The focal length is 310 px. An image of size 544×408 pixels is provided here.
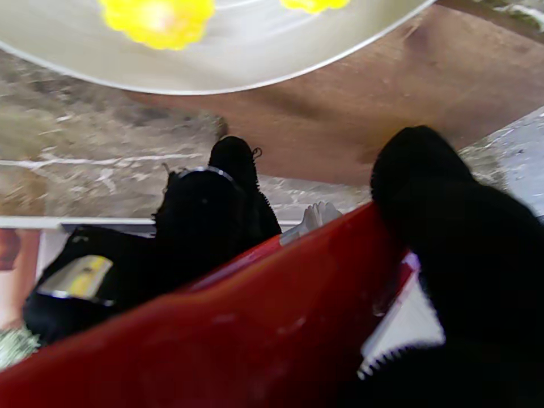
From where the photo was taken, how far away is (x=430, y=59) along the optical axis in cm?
21.7

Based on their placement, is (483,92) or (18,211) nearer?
(483,92)

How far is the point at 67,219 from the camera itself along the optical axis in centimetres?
43.1

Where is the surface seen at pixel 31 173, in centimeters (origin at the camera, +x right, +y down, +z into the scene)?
(-25.0, -3.2, 29.4)

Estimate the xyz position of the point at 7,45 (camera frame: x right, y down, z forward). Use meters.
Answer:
(-0.118, -0.071, 0.124)

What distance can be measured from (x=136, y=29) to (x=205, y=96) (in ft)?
0.283

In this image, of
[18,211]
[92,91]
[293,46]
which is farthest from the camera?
[18,211]

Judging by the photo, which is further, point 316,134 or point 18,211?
point 18,211

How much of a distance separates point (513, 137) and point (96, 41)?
417 mm

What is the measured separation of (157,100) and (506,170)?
1.583 ft

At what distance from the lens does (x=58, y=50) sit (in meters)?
0.138

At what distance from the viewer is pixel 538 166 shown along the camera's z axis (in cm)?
46.9

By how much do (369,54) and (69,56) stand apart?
0.567 feet

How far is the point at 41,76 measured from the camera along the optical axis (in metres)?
0.185

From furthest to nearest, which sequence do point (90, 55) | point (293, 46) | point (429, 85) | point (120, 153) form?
point (120, 153) → point (429, 85) → point (293, 46) → point (90, 55)

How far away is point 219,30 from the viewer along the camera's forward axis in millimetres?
167

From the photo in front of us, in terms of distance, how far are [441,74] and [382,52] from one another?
0.191 feet

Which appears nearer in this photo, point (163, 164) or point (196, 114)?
point (196, 114)

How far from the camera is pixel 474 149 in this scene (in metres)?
0.389

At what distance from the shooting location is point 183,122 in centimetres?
25.4

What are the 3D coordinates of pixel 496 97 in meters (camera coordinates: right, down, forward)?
(0.180, -0.086, 0.270)

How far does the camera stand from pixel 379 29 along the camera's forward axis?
0.158 m
